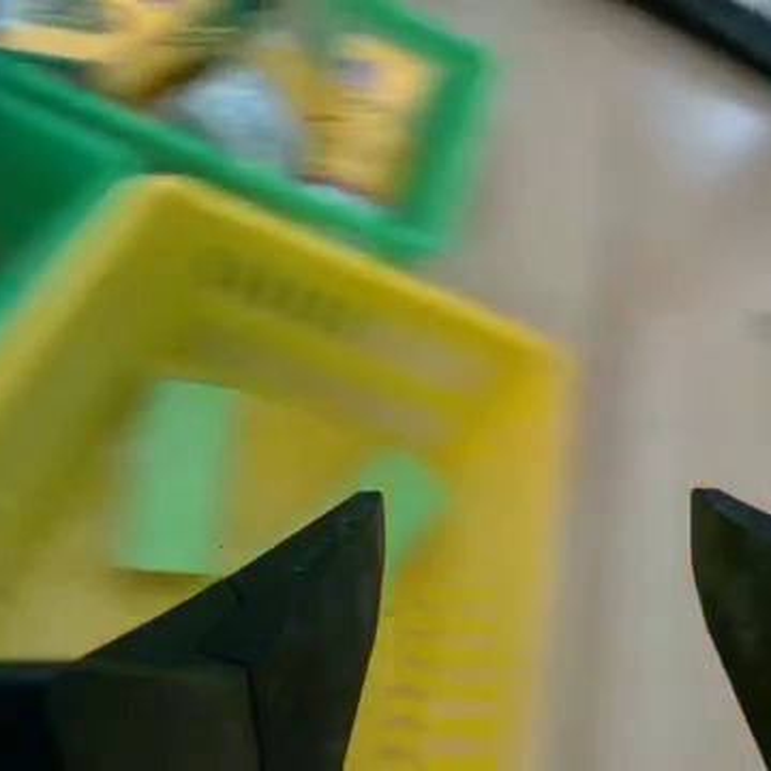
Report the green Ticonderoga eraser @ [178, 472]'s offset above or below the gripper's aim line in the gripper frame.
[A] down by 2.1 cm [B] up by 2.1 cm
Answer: A
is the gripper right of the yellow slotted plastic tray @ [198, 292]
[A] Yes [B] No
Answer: A
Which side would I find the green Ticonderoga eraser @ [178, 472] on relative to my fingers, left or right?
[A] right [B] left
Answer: B
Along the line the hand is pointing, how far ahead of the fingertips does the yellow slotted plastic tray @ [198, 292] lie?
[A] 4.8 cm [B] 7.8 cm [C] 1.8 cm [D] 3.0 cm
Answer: B
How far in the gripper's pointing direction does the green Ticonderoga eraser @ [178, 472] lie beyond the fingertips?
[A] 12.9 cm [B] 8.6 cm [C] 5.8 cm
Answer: C
